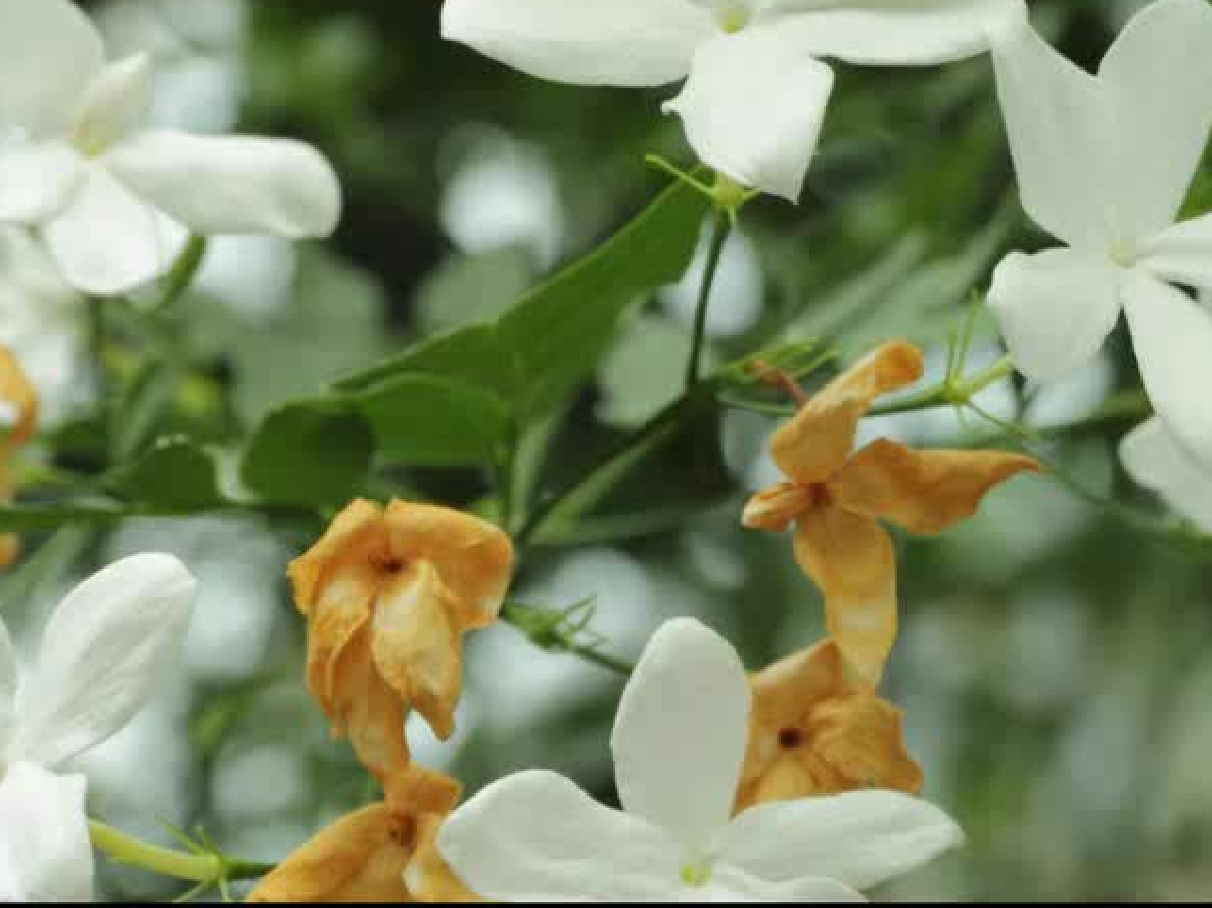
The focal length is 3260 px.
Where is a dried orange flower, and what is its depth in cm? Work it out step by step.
Location: (867, 497)
Edge pixels: (847, 661), (888, 342)
Size in pixels = √((888 − 847)² + (661 − 342)²) = 322 px
Physical size ≈ 2.1 cm
Distance = focal length × physical size / size in pixels = 3260 × 2.1 / 322 = 21.3 cm
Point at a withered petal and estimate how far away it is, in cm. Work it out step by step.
Location: (922, 483)
Edge pixels: (830, 489), (1039, 469)
Size in pixels = √((1039 − 830)² + (489 − 469)²) = 210 px
Physical size ≈ 1.4 cm
Distance = focal length × physical size / size in pixels = 3260 × 1.4 / 210 = 21.7 cm
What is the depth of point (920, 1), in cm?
21.5
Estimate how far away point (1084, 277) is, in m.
0.211
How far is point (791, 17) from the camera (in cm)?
21.6
